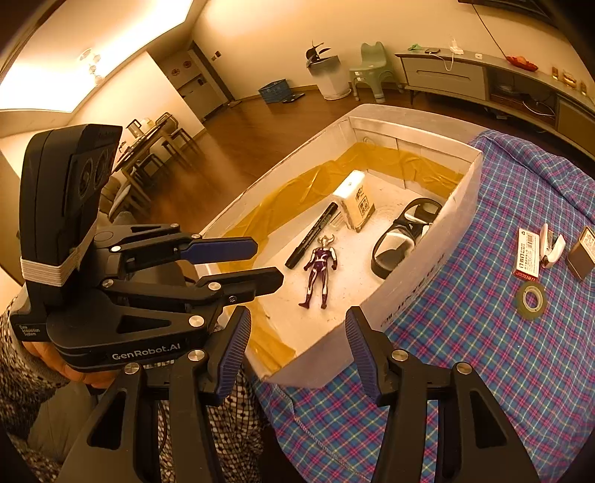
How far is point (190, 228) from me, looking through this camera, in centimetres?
162 cm.

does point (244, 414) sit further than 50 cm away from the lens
Nope.

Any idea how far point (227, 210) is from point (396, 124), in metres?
0.26 m.

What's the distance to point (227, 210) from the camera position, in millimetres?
300 mm.

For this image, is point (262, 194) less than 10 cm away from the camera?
Nope.

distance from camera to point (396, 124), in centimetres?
25 cm.

